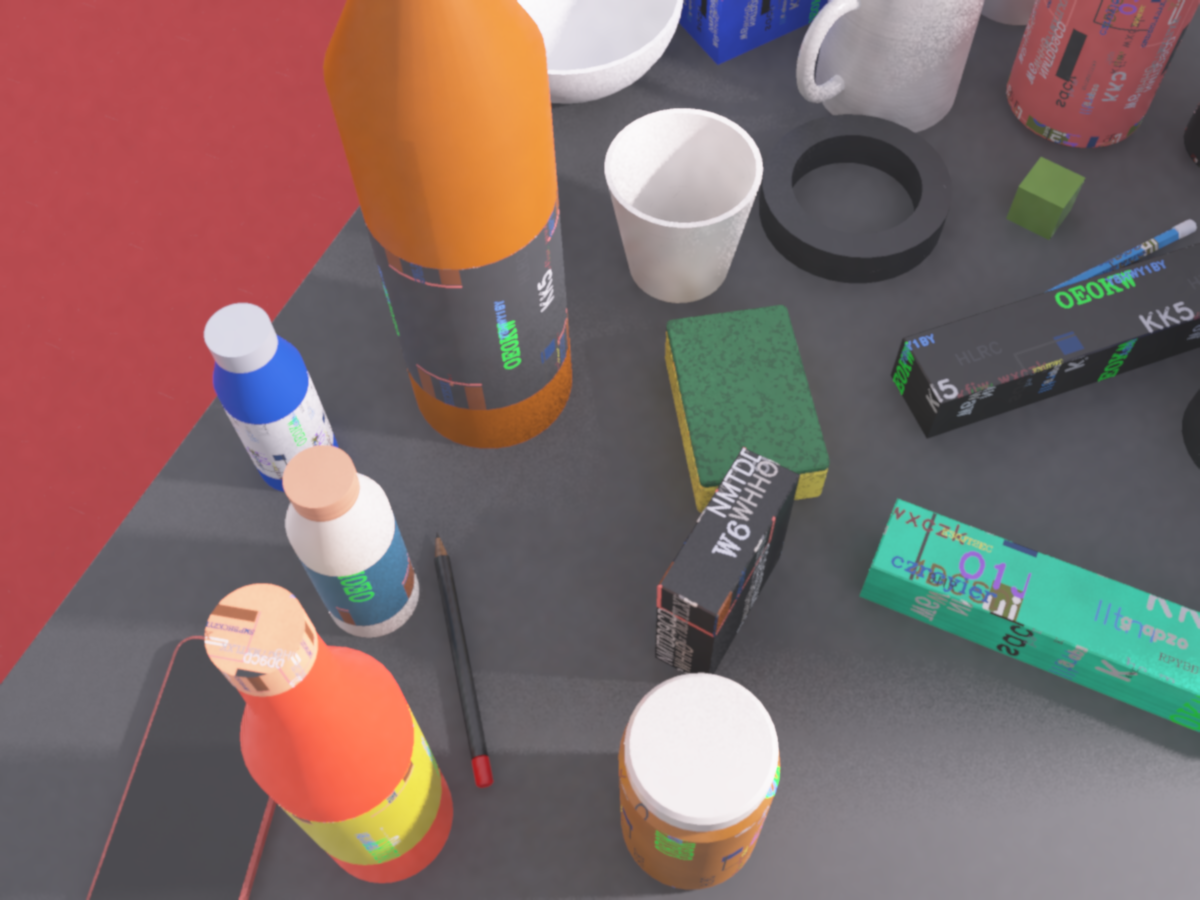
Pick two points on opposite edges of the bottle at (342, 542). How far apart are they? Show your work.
Actual size ≈ 4.4 cm
Endpoints: (302, 563), (393, 518)
Size in pixels = √((393 - 302)² + (563 - 518)²) = 102 px
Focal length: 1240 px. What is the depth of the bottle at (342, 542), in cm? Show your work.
Depth = focal length × actual size / size in pixels = 1240 × 4.4 / 102 = 53.5 cm
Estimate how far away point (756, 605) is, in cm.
61.9
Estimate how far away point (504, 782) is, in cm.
57.8
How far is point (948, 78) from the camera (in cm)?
74.4
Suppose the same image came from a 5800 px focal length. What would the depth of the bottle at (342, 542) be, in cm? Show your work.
Depth = focal length × actual size / size in pixels = 5800 × 4.4 / 102 = 250.2 cm
